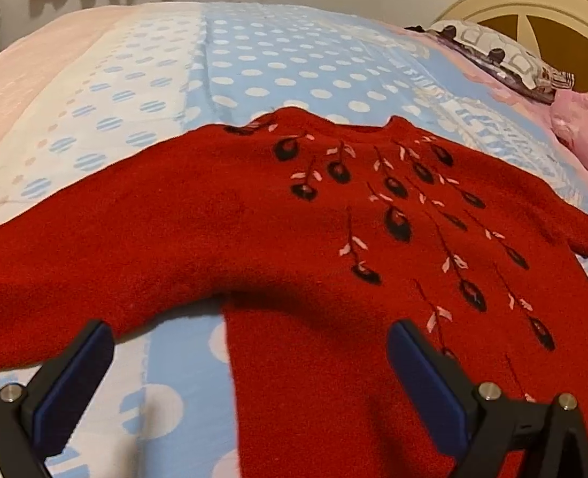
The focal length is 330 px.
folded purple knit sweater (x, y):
Not found
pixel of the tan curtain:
Not visible
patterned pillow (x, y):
(497,56)
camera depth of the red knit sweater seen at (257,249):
18cm
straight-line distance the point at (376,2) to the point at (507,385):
213cm
